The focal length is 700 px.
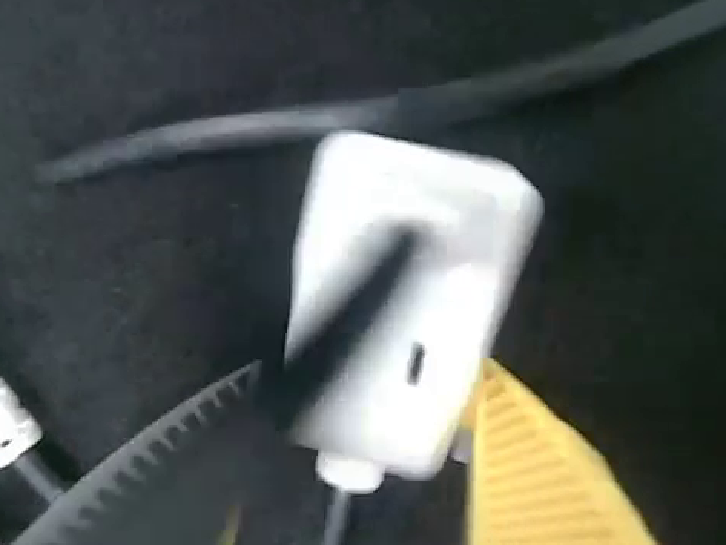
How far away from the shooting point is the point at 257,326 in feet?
0.406

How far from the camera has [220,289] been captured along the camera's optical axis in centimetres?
12.3

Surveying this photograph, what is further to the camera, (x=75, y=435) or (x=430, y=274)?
(x=75, y=435)

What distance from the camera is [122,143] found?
11.9 cm

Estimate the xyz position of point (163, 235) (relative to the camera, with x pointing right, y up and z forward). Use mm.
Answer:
(-35, 7, 121)

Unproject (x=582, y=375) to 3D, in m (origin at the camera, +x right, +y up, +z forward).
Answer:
(0.038, -0.018, 0.125)

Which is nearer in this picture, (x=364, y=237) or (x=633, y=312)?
(x=364, y=237)

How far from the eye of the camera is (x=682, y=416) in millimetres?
125

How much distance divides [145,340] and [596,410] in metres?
0.081

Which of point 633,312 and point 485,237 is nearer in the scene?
point 485,237

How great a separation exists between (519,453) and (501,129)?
0.173 ft

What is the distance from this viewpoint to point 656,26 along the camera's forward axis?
0.116 metres

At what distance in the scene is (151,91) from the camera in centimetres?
11.7

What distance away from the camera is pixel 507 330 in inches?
4.86

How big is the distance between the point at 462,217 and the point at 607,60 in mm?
39

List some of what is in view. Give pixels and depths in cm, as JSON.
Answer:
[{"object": "white socket block", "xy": [409, 301], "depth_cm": 10.3}]

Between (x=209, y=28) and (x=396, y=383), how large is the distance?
2.60 inches

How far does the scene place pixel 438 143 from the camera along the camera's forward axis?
0.119 metres
